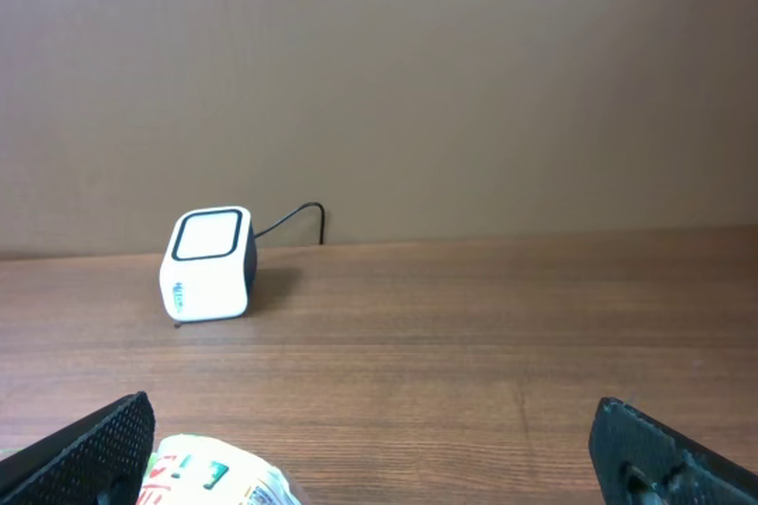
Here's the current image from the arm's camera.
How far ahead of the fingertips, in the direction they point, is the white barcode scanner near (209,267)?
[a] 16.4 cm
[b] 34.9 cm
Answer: [b]
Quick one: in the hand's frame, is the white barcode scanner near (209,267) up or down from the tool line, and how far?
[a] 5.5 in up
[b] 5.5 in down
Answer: [b]
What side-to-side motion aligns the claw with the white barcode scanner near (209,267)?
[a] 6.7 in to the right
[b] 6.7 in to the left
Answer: [b]
